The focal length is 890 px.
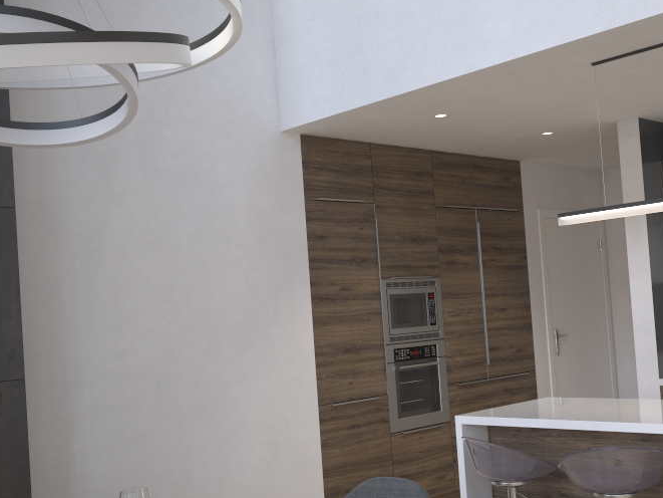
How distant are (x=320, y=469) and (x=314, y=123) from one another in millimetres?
2042

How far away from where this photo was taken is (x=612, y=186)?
768 centimetres

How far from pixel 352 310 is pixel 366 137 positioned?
3.62 ft

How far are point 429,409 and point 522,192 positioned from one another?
313cm

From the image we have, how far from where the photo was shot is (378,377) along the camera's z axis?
569cm

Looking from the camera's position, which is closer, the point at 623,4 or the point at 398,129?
the point at 623,4

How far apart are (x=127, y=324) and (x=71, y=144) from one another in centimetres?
245

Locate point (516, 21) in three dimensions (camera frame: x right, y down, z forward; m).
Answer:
(0.85, -1.04, 4.08)

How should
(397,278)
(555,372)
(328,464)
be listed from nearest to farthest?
(328,464), (397,278), (555,372)

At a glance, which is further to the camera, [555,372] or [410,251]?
[555,372]

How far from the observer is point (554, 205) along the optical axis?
7218mm

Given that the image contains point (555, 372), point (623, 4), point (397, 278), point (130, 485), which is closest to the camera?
point (623, 4)

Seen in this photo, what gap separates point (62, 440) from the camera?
14.0ft

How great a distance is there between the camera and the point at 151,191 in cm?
473

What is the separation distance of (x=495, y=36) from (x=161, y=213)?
6.35 feet

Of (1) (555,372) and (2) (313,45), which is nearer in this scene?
(2) (313,45)

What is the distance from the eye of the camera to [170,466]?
4.62 meters

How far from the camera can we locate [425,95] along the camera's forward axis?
4687 millimetres

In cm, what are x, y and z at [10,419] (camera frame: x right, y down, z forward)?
(-134, 71, 378)

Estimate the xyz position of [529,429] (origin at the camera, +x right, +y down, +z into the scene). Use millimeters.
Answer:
(959, 874, 4247)

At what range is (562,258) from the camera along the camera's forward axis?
722 centimetres

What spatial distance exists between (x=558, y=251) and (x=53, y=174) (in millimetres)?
4265

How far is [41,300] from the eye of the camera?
168 inches
